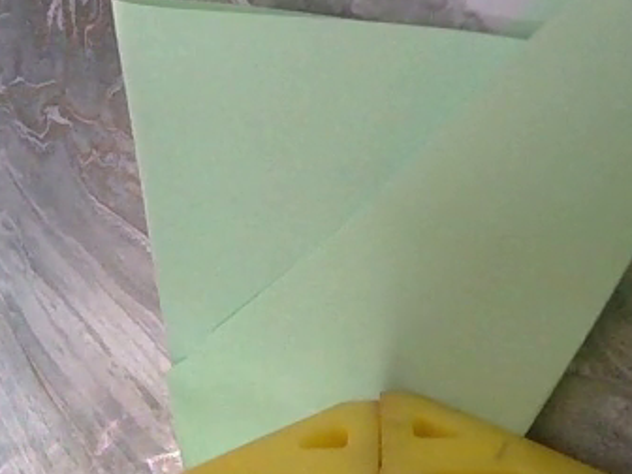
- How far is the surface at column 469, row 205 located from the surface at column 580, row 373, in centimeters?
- 2.0 centimeters
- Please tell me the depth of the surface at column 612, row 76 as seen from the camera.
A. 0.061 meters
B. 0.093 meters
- A. 0.061 meters
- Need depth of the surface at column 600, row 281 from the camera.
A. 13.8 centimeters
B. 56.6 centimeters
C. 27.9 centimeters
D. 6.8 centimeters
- D. 6.8 centimeters
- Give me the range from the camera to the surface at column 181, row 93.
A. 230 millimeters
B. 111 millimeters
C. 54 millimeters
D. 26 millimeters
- B. 111 millimeters
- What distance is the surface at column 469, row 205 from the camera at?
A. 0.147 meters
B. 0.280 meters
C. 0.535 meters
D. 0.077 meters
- D. 0.077 meters
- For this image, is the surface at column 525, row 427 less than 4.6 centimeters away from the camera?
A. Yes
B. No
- B. No
